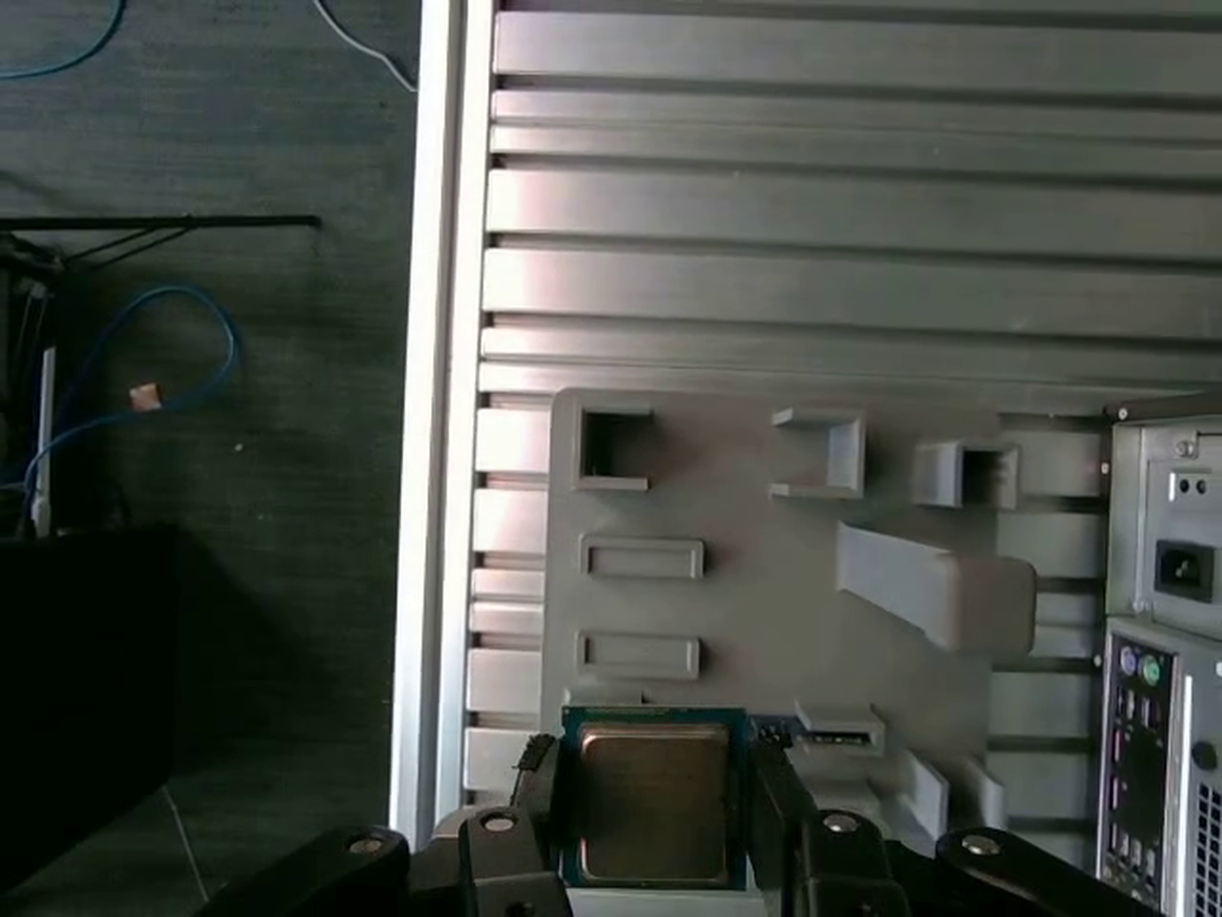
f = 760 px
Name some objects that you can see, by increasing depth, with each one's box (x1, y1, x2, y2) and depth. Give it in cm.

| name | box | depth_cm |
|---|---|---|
| gray plastic block | [836, 523, 1037, 655] | 22.7 |
| gray plastic block | [913, 439, 1020, 510] | 32.9 |
| gray plastic block | [769, 407, 865, 499] | 34.8 |
| gray plastic block | [577, 630, 701, 680] | 36.1 |
| gray plastic block | [580, 535, 705, 581] | 36.1 |
| blue cable | [23, 285, 241, 518] | 125.2 |

